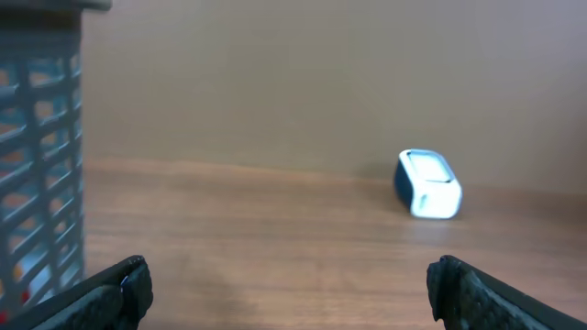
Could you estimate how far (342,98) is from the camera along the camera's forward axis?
60.0cm

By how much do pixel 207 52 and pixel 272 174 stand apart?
0.27 m

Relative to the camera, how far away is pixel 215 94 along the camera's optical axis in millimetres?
584

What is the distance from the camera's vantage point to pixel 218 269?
0.37 metres

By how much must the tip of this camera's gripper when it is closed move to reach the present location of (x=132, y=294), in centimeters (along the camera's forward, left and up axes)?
(-0.9, 4.6, -0.4)

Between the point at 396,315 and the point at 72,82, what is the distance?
375 millimetres

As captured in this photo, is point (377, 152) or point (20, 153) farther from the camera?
point (377, 152)

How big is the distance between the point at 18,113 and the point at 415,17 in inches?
23.09

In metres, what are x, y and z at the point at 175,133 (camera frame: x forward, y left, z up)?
(0.612, 0.245, 0.067)

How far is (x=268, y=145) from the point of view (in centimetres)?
63.4

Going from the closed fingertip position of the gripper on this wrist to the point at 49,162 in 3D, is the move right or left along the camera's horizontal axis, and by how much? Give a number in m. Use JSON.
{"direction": "left", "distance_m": 0.161}

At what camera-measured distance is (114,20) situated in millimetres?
519

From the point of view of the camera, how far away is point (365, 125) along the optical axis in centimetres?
62.6

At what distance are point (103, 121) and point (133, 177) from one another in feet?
0.49

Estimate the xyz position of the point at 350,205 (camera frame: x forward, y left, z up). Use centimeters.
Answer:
(55.0, -10.4, -7.4)

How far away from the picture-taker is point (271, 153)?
64.3 centimetres

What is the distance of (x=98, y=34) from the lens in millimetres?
527

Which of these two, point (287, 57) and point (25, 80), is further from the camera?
point (287, 57)

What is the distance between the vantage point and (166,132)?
24.03 inches

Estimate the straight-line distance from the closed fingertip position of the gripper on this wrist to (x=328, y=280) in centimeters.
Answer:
30.3

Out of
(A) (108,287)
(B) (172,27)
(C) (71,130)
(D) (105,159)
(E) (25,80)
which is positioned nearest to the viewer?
(A) (108,287)

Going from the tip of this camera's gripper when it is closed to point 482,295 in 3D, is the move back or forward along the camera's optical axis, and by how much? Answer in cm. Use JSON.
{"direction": "back", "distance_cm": 2.3}

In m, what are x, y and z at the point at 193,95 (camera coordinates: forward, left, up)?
(0.582, 0.197, 0.137)

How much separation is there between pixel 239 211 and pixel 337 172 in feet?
0.87

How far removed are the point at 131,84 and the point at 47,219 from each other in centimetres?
43.8

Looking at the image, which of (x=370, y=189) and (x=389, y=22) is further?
(x=370, y=189)

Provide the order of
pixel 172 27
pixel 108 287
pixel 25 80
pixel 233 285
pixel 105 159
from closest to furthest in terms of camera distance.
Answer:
pixel 108 287, pixel 25 80, pixel 233 285, pixel 172 27, pixel 105 159
